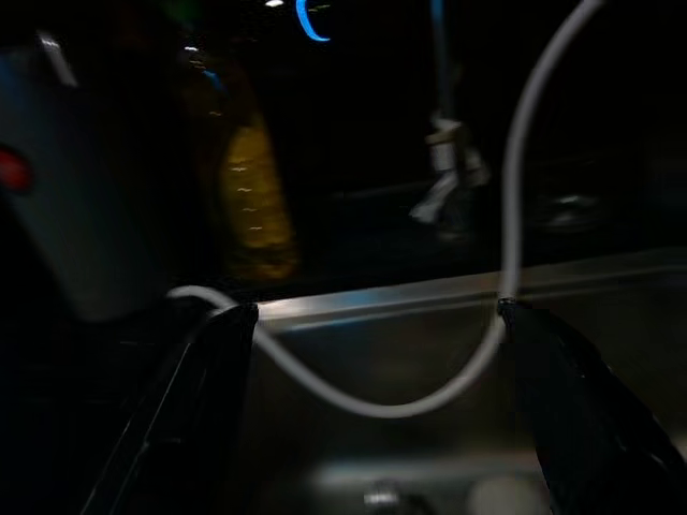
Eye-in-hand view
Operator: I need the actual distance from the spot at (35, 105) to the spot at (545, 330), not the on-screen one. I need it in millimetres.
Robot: Approx. 409 millimeters.
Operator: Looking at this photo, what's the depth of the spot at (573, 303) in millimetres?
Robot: Approx. 371 millimeters.
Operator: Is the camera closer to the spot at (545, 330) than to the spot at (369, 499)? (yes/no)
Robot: Yes.
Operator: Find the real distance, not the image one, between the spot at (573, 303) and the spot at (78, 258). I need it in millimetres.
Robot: Approx. 442 millimeters.
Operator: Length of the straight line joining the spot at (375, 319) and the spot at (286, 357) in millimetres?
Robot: Approx. 88 millimeters.
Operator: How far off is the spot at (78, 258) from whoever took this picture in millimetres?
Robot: Approx. 395 millimeters.
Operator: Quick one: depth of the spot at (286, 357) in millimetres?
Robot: Approx. 392 millimeters.
